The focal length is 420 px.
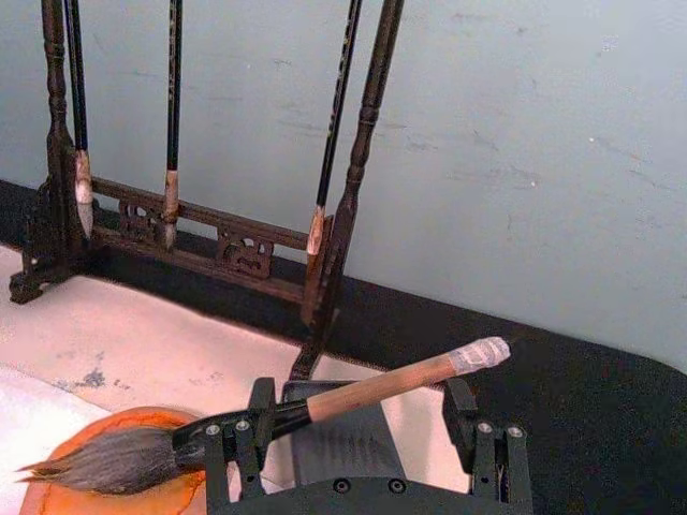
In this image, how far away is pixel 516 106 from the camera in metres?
0.402

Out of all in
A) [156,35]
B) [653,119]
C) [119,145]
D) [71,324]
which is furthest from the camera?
[119,145]

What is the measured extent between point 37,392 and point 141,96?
1.161 feet

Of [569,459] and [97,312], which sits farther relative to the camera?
[97,312]

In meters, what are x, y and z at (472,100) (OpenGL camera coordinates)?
(0.128, 0.153, -0.409)

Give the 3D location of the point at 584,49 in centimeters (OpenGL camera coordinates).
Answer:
(21.6, 18.4, -37.1)

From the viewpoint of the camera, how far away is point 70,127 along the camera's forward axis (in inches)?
19.95

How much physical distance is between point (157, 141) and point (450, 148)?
13.69 inches

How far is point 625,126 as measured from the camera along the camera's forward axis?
386 millimetres

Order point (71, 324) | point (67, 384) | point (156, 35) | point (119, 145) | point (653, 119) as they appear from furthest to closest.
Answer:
1. point (119, 145)
2. point (156, 35)
3. point (653, 119)
4. point (71, 324)
5. point (67, 384)

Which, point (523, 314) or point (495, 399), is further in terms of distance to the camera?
point (523, 314)

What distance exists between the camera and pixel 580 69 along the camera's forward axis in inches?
14.84

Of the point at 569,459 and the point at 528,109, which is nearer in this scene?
the point at 569,459

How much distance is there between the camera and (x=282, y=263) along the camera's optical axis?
1.692 feet

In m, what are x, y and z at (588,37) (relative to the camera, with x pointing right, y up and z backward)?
(0.217, 0.194, -0.366)

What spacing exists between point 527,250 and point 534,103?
0.493 feet

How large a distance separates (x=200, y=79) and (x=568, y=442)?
19.72 inches

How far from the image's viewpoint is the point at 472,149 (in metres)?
0.427

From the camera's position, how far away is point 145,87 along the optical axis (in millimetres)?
490

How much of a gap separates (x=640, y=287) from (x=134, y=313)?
50.1 centimetres

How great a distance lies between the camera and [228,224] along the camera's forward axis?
0.340 metres

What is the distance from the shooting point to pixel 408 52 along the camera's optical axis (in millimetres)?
407

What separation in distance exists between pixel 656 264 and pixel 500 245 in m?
0.152
